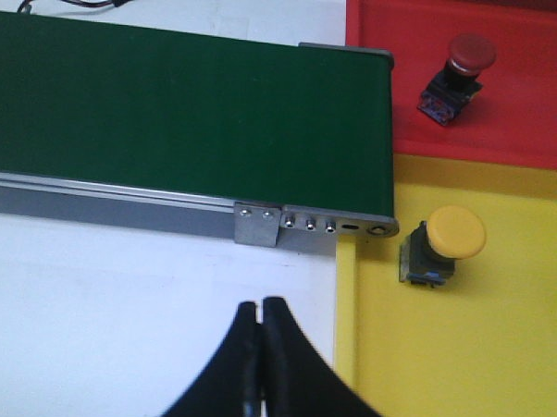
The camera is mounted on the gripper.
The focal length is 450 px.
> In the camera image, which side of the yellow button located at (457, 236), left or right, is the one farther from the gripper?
right
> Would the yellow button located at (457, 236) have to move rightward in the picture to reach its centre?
no
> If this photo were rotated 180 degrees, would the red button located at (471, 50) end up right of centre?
no
